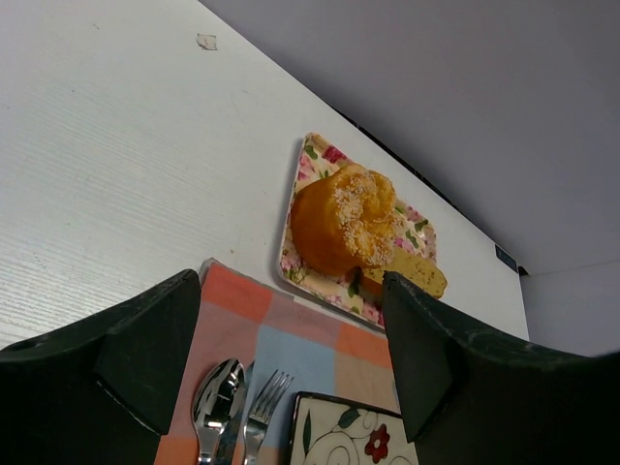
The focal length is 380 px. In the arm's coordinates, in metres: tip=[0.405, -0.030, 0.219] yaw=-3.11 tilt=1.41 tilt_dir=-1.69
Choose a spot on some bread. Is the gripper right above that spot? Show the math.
Bread: at (345, 220)
Going straight down, the gripper lands at: (116, 348)
Offset right in the picture ≈ 0.162 m
Offset up in the picture ≈ 0.133 m
Picture right, in the arm's axes = (cos(yaw), sin(yaw)) = (cos(-3.11), sin(-3.11)) = (-1.000, -0.032)
Picture up, in the arm's axes = (-sin(yaw), cos(yaw)) = (0.032, -1.000)
Move = offset right · picture right + offset up · picture up = 0.162 · (-1.000, -0.032) + 0.133 · (0.032, -1.000) = (-0.158, -0.138) m
New position = tip + move = (0.405, -0.030) + (-0.158, -0.138) = (0.247, -0.168) m
Distance to move = √((-0.158)² + (-0.138)²) = 0.210 m
Lined up (within 0.02 m)? 0.210 ≥ 0.02, so no
